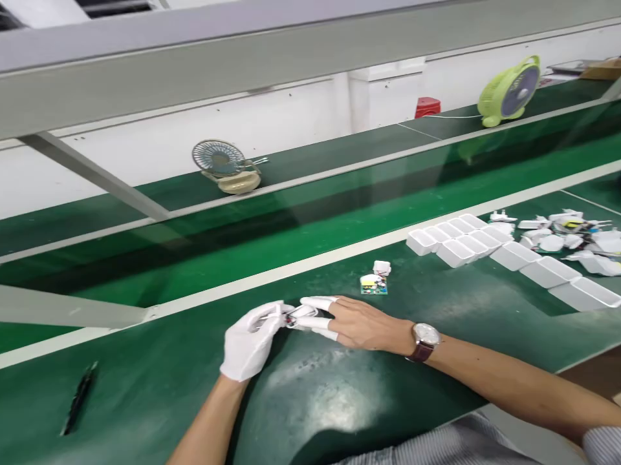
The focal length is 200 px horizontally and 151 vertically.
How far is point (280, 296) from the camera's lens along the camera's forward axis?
44.3 centimetres

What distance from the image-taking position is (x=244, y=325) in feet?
1.11

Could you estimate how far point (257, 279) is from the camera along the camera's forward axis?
1.616 feet

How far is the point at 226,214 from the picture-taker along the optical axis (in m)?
0.76

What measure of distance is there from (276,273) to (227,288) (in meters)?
0.12

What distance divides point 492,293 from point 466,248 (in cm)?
12.2

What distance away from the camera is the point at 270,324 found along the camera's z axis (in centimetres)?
30.9

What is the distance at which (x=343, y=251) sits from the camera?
48.2 cm

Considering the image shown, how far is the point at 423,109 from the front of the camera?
1.89 meters

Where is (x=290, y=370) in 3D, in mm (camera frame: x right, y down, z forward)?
(-32, 304, 340)

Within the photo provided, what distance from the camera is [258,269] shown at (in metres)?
0.52

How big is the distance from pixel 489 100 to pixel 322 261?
1.05 m

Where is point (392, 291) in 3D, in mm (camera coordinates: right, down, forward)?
(165, 158, 388)

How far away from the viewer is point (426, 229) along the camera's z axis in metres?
0.42

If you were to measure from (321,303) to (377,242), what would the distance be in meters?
0.24

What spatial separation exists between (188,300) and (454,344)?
0.53 meters

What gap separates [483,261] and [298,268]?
0.41 metres

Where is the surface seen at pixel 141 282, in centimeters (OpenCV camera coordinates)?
(-44.8, 18.0, 61.1)
